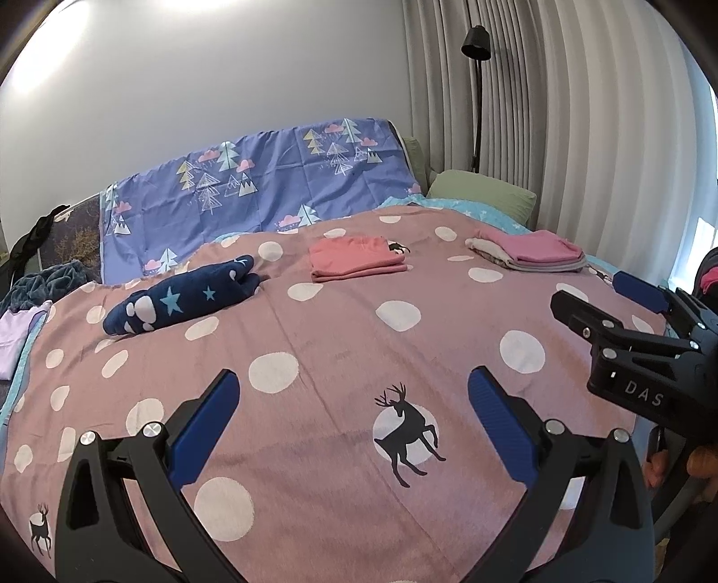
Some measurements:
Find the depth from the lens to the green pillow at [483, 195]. Roughly 39.4 inches from the viewpoint.
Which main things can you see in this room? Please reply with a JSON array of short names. ["pink dotted bedspread", "blue tree-print fabric", "navy star-print fabric", "folded coral cloth", "folded pink and grey cloths", "green pillow", "black lamp", "curtains", "black and blue grippers"]
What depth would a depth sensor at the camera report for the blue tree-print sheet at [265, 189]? It's 41.1 inches away.
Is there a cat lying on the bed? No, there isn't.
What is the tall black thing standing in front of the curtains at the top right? It is a black lamp on a thin pole.
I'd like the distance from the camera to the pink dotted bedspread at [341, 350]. That's 13.8 inches.
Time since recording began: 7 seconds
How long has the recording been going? The recording has been going for 7 seconds.
